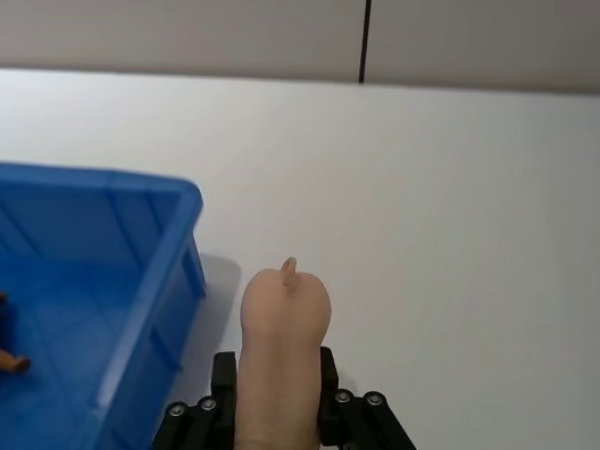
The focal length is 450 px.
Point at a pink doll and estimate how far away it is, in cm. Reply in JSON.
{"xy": [283, 333], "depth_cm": 14.5}
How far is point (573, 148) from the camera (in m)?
0.320
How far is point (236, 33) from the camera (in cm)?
39.8
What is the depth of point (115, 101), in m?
0.414
